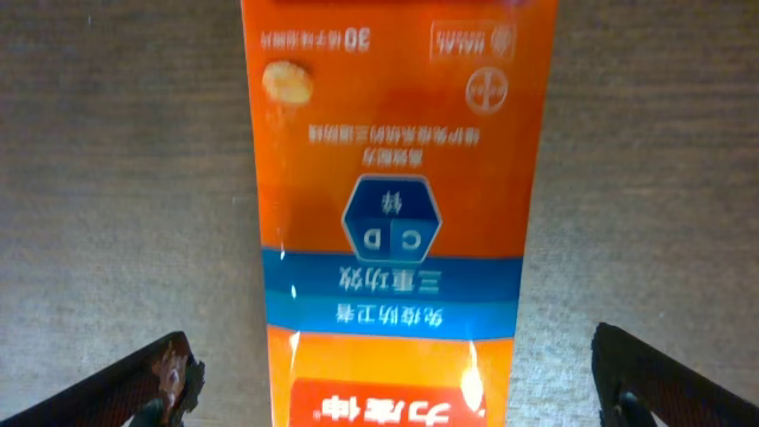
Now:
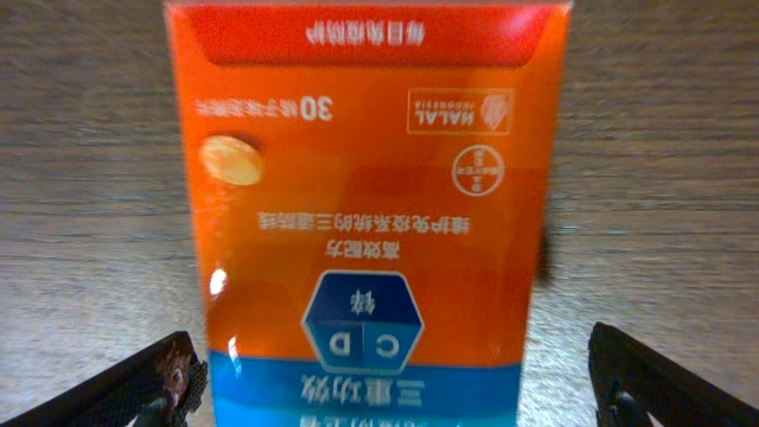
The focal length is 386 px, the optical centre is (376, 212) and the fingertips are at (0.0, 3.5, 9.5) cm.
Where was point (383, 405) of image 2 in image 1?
[407, 292]
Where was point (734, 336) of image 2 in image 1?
[712, 262]
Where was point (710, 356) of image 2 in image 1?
[690, 281]
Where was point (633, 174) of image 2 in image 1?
[625, 115]
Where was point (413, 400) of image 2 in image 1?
[432, 288]
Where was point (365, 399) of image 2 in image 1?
[392, 287]
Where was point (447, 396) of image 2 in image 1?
[460, 284]
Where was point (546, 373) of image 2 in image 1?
[545, 296]
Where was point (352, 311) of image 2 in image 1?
[383, 210]
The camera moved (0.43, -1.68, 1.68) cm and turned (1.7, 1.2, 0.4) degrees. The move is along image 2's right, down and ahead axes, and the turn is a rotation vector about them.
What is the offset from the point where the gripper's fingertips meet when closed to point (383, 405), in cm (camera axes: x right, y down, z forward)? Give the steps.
Match in image 1: (407, 292)
Lens distortion: small
With the camera's turn undone = (407, 292) rotated by (-1.7, -1.2, -0.4) degrees = (400, 304)
Disparity in y = 304 - 405 = -101 px
Pixels from centre = 304 - 212 = 92 px
Depth = (focal length · move down - pixels from centre · move ahead) / disparity = (386 · (-1.68) - 92 · 1.68) / (-101) = (-648.48 - 154.56) / (-101) = -803.04 / (-101) = 8.0 cm
Right of the camera = (x - centre x) · depth / focal length = (383 - 376) · 8.0 / 386 = 0.1 cm
Down from the camera = (y - centre y) · depth / focal length = (405 - 212) · 8.0 / 386 = 4.0 cm
Offset = (right, down, depth) - fingertips = (0.1, 4.0, 8.0) - (0.0, 3.5, 9.5) = (0.1, 0.5, -1.5) cm
Between the fingers? yes
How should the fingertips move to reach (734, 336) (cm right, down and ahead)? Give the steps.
Match in image 1: (712, 262)
Lens distortion: small
With the camera's turn undone = (712, 262) rotated by (-1.7, -1.2, -0.4) degrees = (700, 270)
Disparity in y = 270 - 336 = -66 px
Pixels from centre = 270 - 212 = 58 px
Depth = (focal length · move down - pixels from centre · move ahead) / disparity = (386 · (-1.68) - 58 · 1.68) / (-66) = (-648.48 - 97.44) / (-66) = -745.92 / (-66) = 11.3 cm
Right of the camera = (x - centre x) · depth / focal length = (734 - 376) · 11.3 / 386 = 10.5 cm
Down from the camera = (y - centre y) · depth / focal length = (336 - 212) · 11.3 / 386 = 3.6 cm
Offset = (right, down, depth) - fingertips = (10.5, 3.6, 11.3) - (0.0, 3.5, 9.5) = (10.5, 0.1, 1.8) cm
Between the fingers? no
